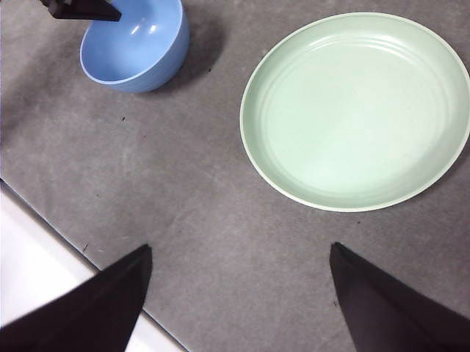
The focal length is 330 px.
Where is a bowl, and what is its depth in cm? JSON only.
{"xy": [136, 44], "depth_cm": 42.4}
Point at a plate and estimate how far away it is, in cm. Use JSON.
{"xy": [360, 110], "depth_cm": 32.1}
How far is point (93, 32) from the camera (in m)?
0.393
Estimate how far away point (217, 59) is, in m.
0.394
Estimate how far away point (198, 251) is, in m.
0.326
